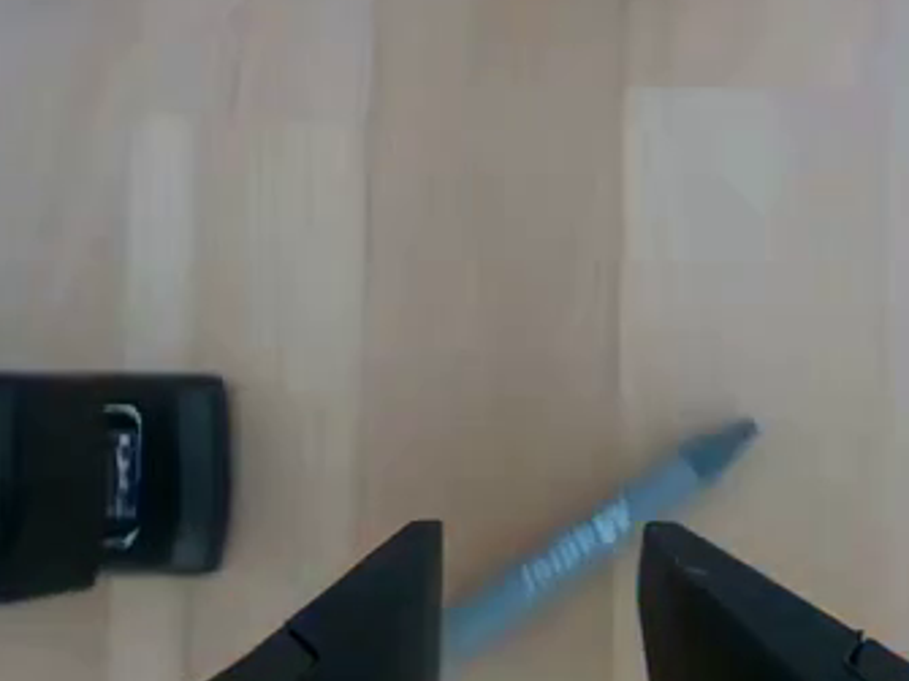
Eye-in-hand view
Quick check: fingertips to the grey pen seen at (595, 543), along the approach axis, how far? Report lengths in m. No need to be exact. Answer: 0.05 metres
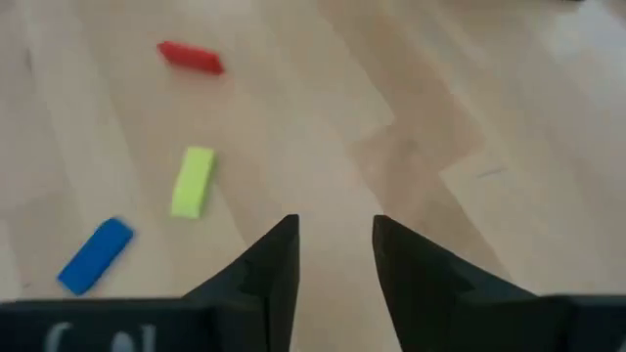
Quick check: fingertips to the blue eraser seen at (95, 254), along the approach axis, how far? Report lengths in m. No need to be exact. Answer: 0.08 metres
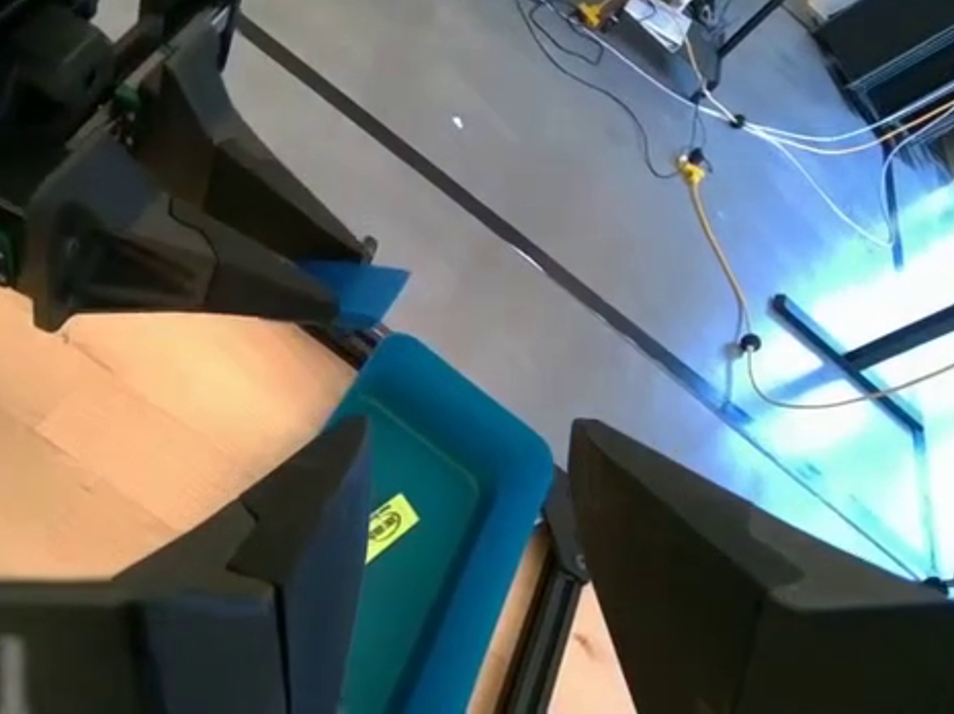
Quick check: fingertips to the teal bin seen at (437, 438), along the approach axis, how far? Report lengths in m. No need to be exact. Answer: 0.29 metres
